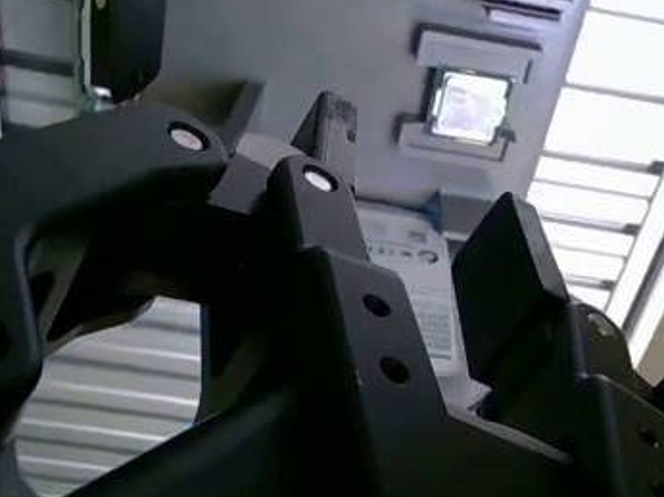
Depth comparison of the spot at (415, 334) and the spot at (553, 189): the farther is the spot at (553, 189).
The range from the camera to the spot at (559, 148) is 39 centimetres.
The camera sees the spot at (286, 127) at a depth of 38 centimetres.
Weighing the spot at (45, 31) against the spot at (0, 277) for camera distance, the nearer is the spot at (0, 277).
